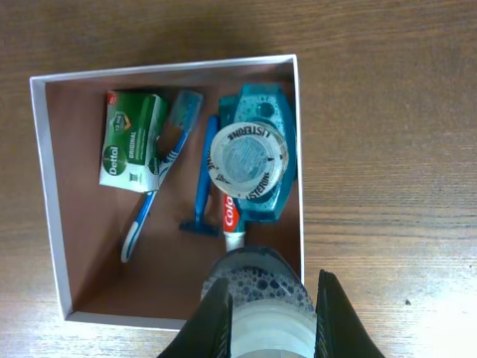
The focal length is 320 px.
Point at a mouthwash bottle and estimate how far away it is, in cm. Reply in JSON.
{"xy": [252, 149], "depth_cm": 12.9}
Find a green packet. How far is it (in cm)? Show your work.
Position in the image: (137, 109)
Endpoints: (129, 189), (138, 92)
Size in the image = sqrt((138 - 129)^2 + (189 - 92)^2) = 97 px
True size ≈ 8.6 cm
Depth = focal length * true size / size in the image = 320 * 8.6 / 97 = 28.4 cm
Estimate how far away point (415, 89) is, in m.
0.278
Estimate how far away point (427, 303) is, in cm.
29.9
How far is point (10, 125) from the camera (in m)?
0.345
